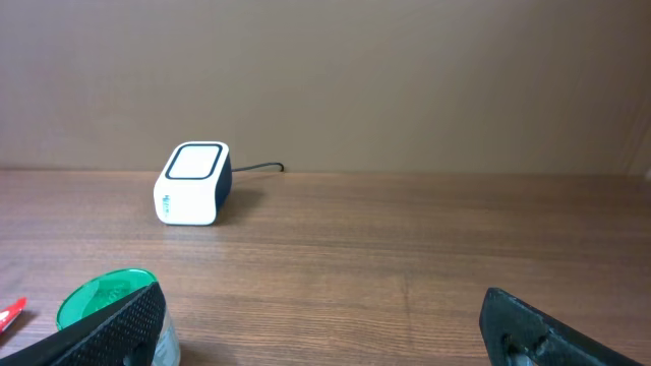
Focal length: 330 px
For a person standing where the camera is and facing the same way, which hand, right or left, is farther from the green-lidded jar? right
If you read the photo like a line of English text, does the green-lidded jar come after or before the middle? before
